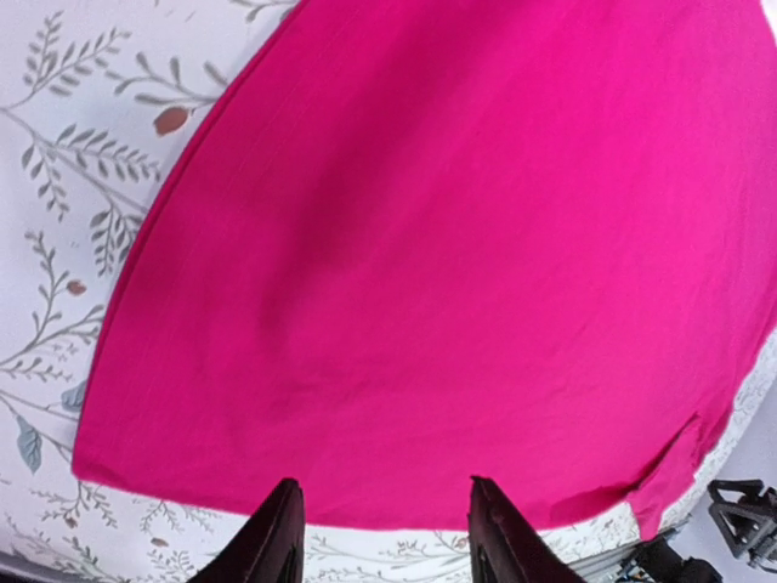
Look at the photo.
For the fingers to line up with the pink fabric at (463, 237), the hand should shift 2.8 cm right.
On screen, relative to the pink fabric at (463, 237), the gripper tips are lower.
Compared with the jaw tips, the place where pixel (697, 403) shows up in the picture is higher.
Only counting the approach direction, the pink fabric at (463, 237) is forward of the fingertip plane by 8.2 cm.
